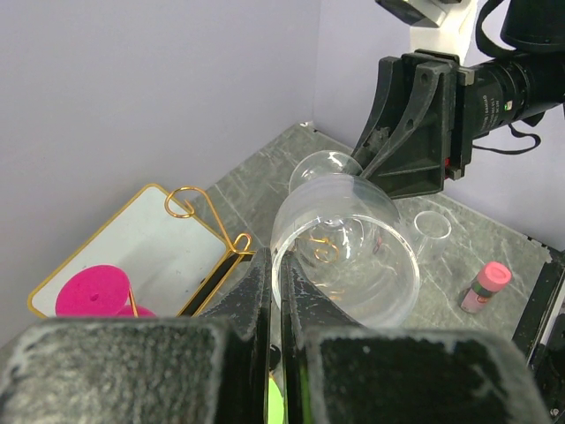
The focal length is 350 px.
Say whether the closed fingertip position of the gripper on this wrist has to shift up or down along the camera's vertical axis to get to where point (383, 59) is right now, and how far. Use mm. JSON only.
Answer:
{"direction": "up", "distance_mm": 145}

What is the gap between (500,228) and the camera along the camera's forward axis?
2.539 ft

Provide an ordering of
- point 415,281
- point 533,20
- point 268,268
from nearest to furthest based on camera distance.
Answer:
point 268,268 < point 415,281 < point 533,20

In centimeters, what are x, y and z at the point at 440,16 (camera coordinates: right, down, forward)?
(11.1, -13.8, 23.9)

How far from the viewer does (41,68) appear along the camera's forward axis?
457mm

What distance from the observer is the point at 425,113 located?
24.6 cm

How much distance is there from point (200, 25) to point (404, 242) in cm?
59.3

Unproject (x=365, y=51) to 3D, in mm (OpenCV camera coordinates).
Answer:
(194, -373, 789)

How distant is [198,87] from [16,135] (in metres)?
0.318

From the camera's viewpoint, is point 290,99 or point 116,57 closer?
point 116,57

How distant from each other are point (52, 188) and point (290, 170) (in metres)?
0.528

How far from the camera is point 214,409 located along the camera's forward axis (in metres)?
0.036

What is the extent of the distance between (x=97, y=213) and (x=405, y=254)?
2.077ft

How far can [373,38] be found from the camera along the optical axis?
0.757 metres

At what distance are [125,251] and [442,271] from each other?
619 millimetres

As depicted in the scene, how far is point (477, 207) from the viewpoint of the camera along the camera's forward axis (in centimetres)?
84.2

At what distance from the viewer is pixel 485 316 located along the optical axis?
2.118 ft

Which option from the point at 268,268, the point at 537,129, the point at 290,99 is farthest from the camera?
the point at 290,99

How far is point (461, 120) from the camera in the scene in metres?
0.252

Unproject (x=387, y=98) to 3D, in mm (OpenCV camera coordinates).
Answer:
(86, -94, 279)

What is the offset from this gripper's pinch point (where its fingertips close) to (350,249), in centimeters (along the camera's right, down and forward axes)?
(3.7, 0.1, 4.6)

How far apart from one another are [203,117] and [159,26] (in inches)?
8.09

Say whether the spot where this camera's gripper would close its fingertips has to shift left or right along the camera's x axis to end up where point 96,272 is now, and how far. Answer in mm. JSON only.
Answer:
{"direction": "left", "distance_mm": 208}

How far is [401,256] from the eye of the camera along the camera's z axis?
0.552 ft

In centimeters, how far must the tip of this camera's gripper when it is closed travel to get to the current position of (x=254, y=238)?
62.0

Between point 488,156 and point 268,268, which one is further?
point 488,156

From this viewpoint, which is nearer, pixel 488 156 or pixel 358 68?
pixel 488 156
